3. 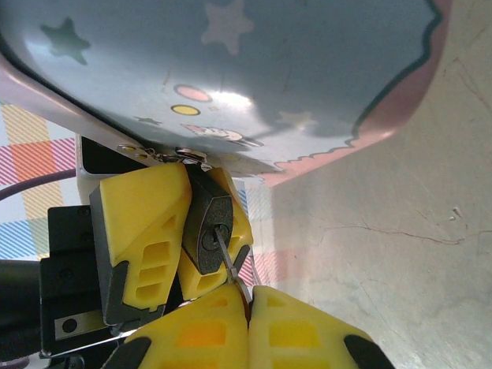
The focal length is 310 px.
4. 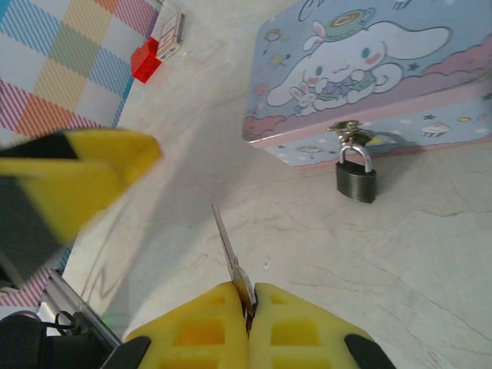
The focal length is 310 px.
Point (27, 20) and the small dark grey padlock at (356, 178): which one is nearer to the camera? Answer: The small dark grey padlock at (356, 178)
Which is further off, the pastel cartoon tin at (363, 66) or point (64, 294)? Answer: Point (64, 294)
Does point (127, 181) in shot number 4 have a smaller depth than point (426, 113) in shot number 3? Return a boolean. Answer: False
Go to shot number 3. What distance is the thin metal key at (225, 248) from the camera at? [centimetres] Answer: 10.8 cm
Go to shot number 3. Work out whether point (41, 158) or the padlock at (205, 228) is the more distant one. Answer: Point (41, 158)
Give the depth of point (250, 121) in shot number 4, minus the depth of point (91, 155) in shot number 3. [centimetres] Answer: 9.5 cm
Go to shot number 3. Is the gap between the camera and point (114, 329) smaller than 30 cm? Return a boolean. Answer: True
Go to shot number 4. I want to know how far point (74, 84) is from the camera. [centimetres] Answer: 69.0 cm
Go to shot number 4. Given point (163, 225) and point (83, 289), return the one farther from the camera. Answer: Point (83, 289)
